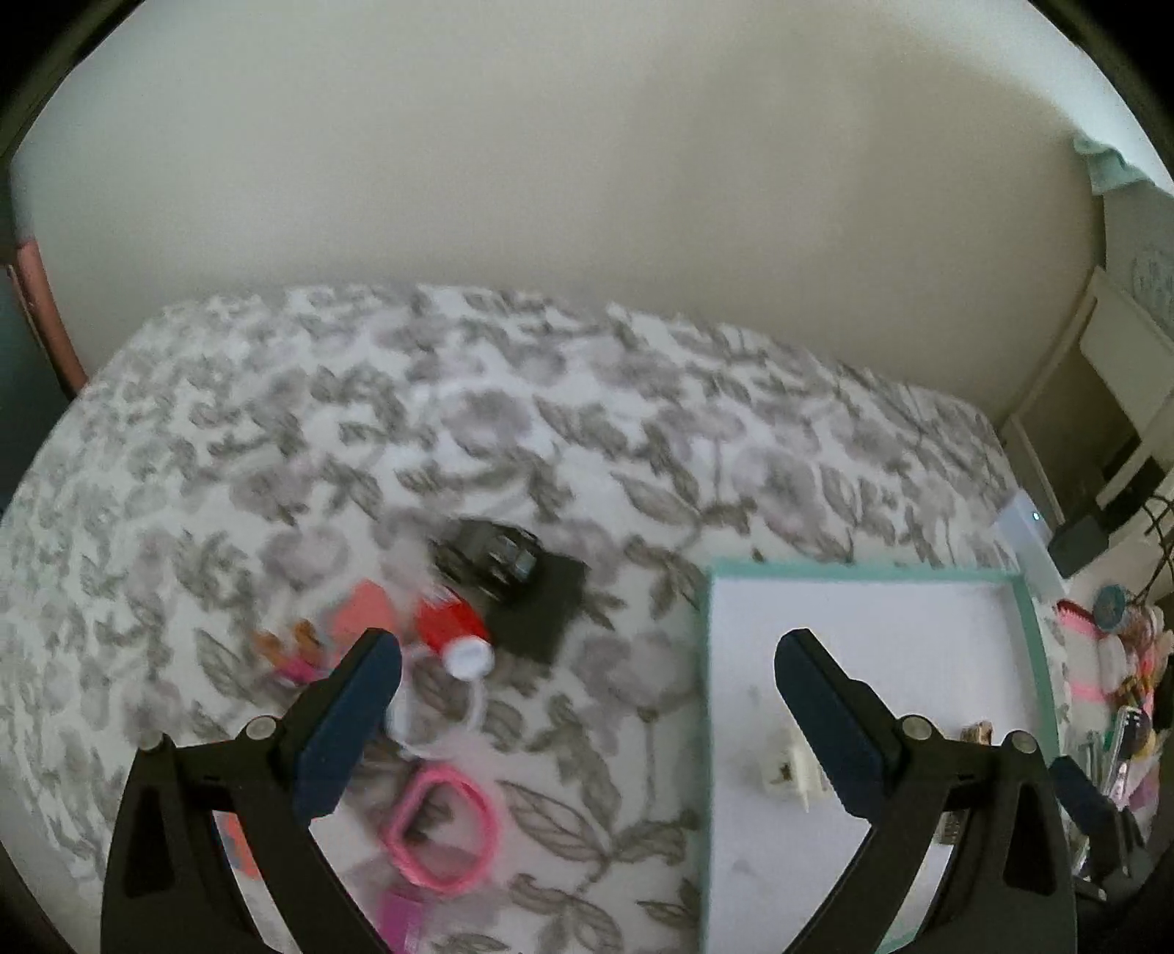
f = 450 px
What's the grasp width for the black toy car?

around 3.2 centimetres

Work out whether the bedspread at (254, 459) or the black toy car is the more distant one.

the bedspread

